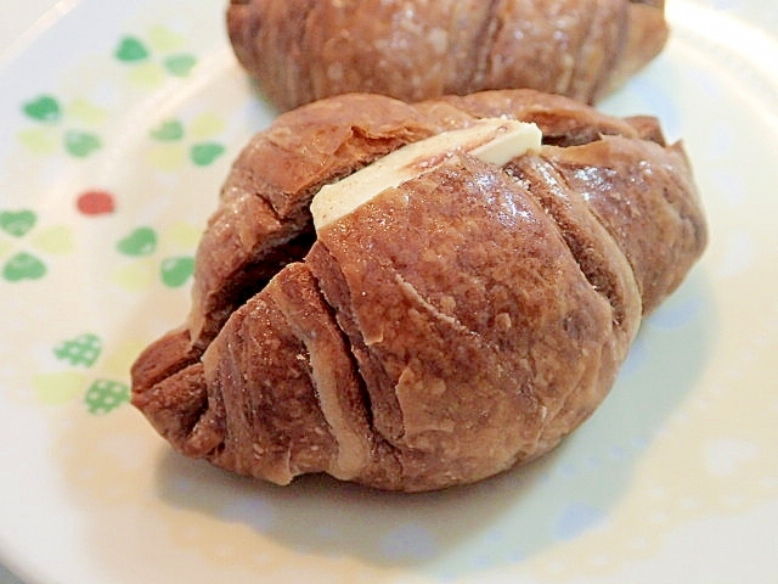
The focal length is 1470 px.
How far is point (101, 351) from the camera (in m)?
0.282
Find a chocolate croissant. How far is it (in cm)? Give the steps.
Location: (419, 285)
Endpoints: (133, 402), (692, 178)
Apparent size = √((692 - 133)² + (402 - 178)²) = 602 px
Physical size ≈ 10.1 cm
Distance = focal length × physical size / apparent size = 1470 × 10.1 / 602 = 24.7 cm
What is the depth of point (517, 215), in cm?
24.0
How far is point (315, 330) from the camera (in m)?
0.238
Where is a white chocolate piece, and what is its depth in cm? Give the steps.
Location: (421, 162)
Endpoints: (311, 203), (535, 125)
Apparent size = √((535 - 311)² + (203 - 125)²) = 237 px
Physical size ≈ 4.0 cm
Distance = focal length × physical size / apparent size = 1470 × 4.0 / 237 = 24.8 cm
